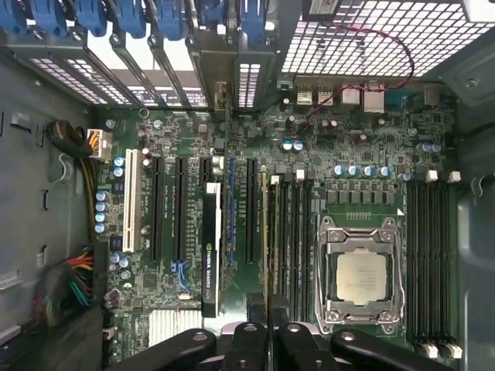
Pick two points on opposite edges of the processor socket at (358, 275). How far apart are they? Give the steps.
Actual size ≈ 8.3 cm
Edge pixels: (358, 228), (358, 324)
Size in the image = 324 - 228 = 96 px
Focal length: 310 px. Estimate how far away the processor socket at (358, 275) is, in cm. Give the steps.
Depth = focal length × actual size / size in the image = 310 × 8.3 / 96 = 26.8 cm
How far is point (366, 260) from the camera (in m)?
0.263
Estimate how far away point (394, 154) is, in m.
0.275
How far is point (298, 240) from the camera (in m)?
0.268
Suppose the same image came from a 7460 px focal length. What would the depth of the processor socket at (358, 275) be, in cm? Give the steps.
Depth = focal length × actual size / size in the image = 7460 × 8.3 / 96 = 645.0 cm
